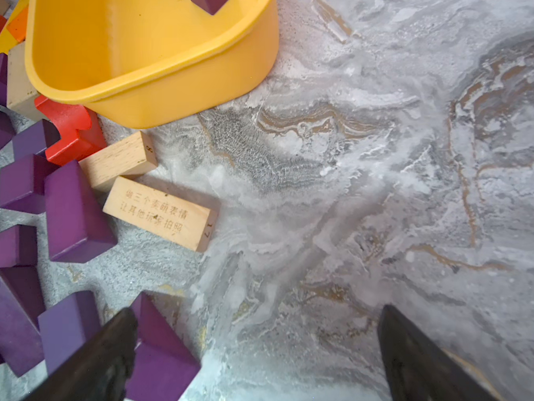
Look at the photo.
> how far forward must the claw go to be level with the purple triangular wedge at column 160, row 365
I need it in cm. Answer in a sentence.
Counting only the direction the gripper points, the purple triangular wedge at column 160, row 365 is ahead of the jaw tips by 2.1 cm.
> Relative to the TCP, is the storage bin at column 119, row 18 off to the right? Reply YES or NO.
NO
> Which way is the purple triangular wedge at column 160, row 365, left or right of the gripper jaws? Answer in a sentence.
From the hand's current position, the purple triangular wedge at column 160, row 365 is to the left.
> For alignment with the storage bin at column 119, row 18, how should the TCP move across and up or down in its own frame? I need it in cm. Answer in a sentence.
Move the gripper 12.6 cm to the left and 9.4 cm up.
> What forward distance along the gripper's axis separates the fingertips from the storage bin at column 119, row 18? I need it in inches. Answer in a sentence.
Along where the gripper points, the separation between its tips and the storage bin at column 119, row 18 is 8.5 in.
